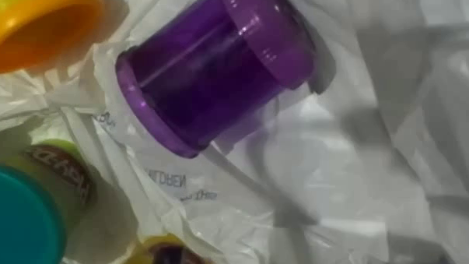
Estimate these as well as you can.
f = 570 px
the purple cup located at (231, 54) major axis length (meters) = 0.062
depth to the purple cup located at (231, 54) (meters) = 0.185
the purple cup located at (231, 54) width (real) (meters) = 0.041
